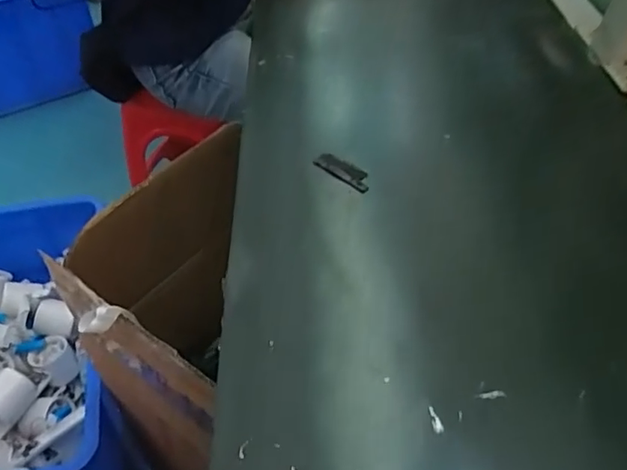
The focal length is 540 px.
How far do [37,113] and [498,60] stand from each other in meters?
1.550

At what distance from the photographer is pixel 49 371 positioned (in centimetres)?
81.3

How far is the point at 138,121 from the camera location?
107.2 centimetres

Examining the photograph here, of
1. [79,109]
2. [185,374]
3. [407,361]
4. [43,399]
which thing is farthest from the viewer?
[79,109]

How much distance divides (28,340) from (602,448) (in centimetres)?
82.4

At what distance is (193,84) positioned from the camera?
932mm

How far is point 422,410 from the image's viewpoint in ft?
0.855

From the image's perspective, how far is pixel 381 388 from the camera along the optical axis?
0.268 m

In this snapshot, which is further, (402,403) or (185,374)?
(185,374)

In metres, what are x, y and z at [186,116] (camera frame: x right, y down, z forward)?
(-0.235, -0.219, 1.005)

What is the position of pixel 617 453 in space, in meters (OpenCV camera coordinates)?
(0.138, 0.100, 0.247)

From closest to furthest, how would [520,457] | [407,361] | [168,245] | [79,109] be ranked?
[520,457] → [407,361] → [168,245] → [79,109]

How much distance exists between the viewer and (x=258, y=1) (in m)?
0.999

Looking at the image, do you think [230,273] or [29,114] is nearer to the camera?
[230,273]

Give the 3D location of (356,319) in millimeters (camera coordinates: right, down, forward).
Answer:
(24, 47, 298)

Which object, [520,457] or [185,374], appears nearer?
[520,457]

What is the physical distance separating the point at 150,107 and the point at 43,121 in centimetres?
85.9

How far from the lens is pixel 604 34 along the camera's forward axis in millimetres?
469

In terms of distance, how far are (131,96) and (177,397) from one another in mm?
697

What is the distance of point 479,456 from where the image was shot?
9.67 inches

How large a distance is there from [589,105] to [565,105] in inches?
0.69

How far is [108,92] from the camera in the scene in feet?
3.468

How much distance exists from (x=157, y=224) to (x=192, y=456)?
0.901 feet
